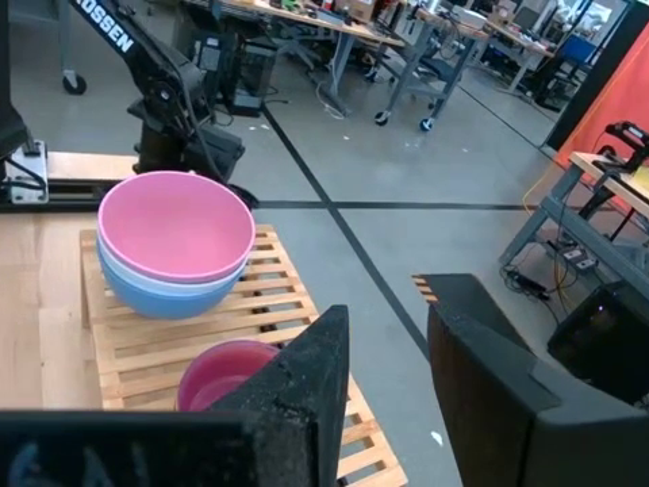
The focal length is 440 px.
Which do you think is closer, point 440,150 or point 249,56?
point 249,56

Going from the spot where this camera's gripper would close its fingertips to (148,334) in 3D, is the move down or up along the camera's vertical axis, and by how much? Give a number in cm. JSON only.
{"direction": "down", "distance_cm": 7.6}

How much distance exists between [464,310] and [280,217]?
1.108 m

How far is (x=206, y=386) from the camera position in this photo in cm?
40.1

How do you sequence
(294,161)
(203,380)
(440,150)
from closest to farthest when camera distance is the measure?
(203,380) → (294,161) → (440,150)

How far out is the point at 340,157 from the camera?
124.91 inches

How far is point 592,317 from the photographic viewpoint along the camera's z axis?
2104mm

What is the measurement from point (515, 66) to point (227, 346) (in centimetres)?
781.2

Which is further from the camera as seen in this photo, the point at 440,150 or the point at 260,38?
the point at 440,150

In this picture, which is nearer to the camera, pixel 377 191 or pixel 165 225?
pixel 165 225

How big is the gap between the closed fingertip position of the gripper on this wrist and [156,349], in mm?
401

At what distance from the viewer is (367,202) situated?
283.4cm

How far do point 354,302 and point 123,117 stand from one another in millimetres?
1804

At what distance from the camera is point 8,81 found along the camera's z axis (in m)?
0.637

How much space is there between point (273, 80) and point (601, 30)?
495.7 cm

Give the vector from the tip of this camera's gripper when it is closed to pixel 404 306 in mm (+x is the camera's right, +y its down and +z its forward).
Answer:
(389, 296, 2065)

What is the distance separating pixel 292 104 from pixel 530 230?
6.930 ft

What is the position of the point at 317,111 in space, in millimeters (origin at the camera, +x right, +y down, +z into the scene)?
(-59, -1104, 3677)

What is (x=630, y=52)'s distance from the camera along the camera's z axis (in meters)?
3.912

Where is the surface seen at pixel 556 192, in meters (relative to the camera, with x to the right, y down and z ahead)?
(1.370, -0.299, 2.514)

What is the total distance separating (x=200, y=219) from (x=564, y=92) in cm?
745.4

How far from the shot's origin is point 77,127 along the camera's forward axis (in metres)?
2.442

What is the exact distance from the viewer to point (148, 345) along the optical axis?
1.480 feet

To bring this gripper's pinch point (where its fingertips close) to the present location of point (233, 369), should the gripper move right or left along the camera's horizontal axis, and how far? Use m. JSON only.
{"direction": "left", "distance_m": 0.101}

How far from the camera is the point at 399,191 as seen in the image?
3.097 meters

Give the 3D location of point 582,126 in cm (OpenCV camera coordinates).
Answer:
(254.8, -115.7, 419.3)

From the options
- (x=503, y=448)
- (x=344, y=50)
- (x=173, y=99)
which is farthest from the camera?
(x=344, y=50)
